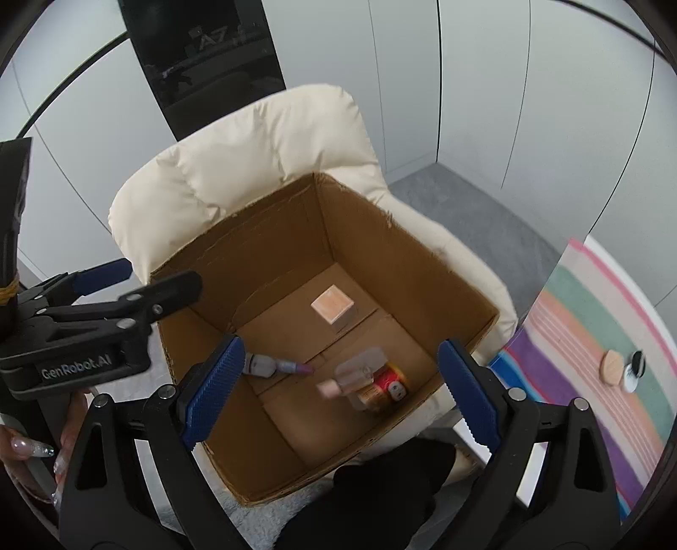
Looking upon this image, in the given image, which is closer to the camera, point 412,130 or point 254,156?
point 254,156

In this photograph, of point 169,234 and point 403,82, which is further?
point 403,82

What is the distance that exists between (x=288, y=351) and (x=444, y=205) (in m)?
0.992

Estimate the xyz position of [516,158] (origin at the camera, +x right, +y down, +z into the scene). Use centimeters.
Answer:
(74.6, -45.9, 84.9)

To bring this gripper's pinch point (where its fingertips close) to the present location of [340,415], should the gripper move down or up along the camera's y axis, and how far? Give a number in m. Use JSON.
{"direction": "down", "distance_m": 0.186}

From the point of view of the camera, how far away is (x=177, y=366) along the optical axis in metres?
0.217

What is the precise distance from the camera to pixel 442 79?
91.2cm

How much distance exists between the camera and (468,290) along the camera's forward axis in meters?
0.215

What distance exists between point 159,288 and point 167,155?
381 mm

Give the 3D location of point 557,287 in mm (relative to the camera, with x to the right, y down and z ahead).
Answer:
(402, 37, 357)

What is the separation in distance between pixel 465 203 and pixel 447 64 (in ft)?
2.204

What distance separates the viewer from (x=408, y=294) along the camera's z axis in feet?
1.070

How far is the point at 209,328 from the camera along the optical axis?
386mm

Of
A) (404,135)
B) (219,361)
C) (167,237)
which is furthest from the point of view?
(404,135)

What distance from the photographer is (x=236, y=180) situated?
416 mm

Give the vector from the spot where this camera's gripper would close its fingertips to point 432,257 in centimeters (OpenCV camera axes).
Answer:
(8.8, -4.7, 11.1)

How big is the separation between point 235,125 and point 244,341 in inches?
15.21

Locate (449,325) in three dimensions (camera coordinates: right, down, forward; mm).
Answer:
(127, 67, 277)

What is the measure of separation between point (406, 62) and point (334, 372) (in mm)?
1103

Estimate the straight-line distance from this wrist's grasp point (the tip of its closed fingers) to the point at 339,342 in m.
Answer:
0.304

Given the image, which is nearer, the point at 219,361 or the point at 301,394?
the point at 219,361

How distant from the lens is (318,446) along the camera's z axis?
1.067 feet

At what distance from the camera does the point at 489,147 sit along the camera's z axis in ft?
3.090

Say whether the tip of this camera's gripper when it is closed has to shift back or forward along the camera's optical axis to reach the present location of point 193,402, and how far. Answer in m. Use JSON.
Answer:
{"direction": "back", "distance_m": 0.062}

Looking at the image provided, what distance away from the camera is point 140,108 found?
46.1 centimetres

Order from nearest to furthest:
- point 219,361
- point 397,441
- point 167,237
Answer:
point 219,361, point 397,441, point 167,237

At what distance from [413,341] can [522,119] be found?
962mm
